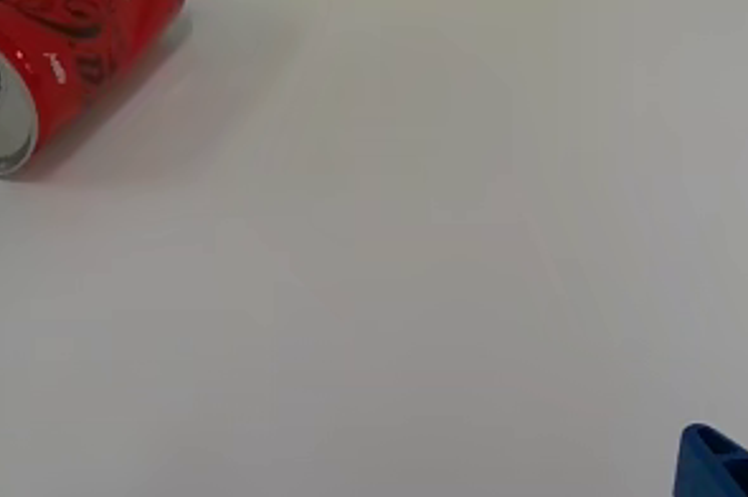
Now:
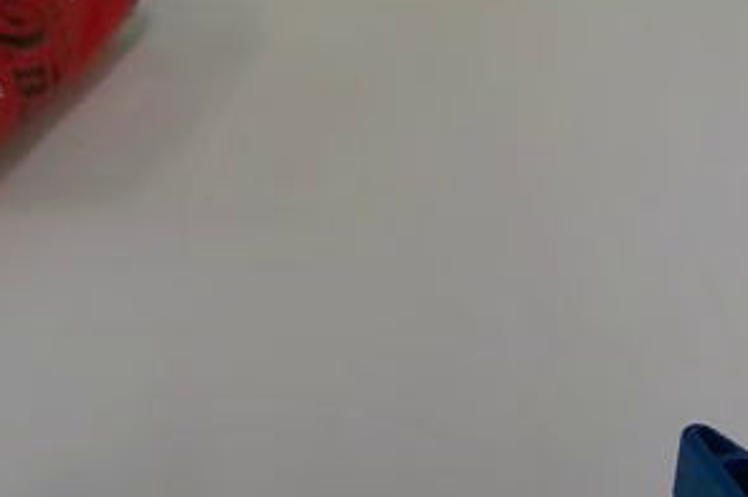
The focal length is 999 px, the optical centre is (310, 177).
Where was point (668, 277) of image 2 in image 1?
[686, 237]
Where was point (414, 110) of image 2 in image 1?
[444, 96]
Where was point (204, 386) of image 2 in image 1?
[257, 335]
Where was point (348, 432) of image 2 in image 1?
[392, 373]
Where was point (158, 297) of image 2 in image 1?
[212, 261]
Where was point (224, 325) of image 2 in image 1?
[274, 284]
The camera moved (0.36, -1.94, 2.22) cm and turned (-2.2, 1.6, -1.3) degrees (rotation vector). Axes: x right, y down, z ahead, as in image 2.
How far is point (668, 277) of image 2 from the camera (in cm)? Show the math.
Match in image 1: (686, 237)
Lens distortion: small
With the camera's turn undone = (686, 237) rotated by (2.2, -1.6, 1.3) degrees = (653, 206)
Shift in y = 206 - 277 = -71 px
Pixels from centre = 206 - 177 = 29 px
Depth = (focal length × move down - pixels from centre × move ahead) / shift = (999 × (-1.94) - 29 × 2.22) / (-71) = (-1938.06 - 64.38) / (-71) = -2002.44 / (-71) = 28.2 cm
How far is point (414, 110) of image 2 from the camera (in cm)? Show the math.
Match in image 1: (444, 96)
Lens distortion: small
With the camera's turn undone = (444, 96) rotated by (2.2, -1.6, 1.3) degrees = (418, 60)
Shift in y = 60 - 110 = -50 px
Pixels from centre = 60 - 177 = -117 px
Depth = (focal length × move down - pixels from centre × move ahead) / shift = (999 × (-1.94) - (-117) × 2.22) / (-50) = (-1938.06 - (-259.74)) / (-50) = -1678.32 / (-50) = 33.6 cm
